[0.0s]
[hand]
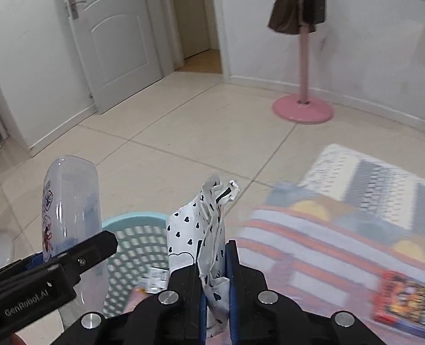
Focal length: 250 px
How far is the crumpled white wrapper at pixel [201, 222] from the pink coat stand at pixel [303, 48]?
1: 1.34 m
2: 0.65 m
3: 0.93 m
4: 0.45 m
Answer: 1
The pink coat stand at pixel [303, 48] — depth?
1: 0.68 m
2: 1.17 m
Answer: 2
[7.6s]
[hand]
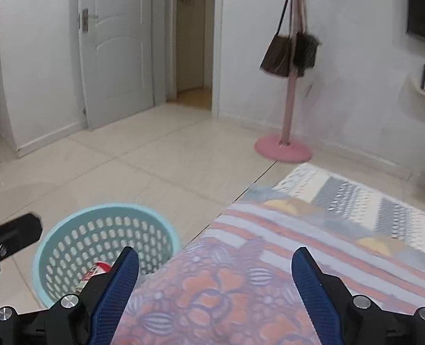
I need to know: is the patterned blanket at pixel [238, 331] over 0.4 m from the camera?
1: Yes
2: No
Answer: 2
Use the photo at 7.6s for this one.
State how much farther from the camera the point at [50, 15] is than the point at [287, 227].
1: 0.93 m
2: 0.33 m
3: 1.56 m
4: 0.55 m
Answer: 1
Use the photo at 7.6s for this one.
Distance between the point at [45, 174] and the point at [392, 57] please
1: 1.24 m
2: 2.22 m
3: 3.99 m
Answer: 2
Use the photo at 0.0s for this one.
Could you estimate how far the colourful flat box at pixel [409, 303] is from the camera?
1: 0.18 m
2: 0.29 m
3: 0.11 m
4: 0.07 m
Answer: 1
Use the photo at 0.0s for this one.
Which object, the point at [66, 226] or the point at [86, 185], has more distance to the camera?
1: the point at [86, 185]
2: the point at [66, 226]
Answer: 1
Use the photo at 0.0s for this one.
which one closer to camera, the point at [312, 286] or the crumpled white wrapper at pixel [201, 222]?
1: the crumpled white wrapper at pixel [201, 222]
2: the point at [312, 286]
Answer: 1
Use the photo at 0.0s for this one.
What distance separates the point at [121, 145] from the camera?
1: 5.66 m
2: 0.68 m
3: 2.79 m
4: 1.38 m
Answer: 4
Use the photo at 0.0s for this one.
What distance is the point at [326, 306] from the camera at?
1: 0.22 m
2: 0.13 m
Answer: 1
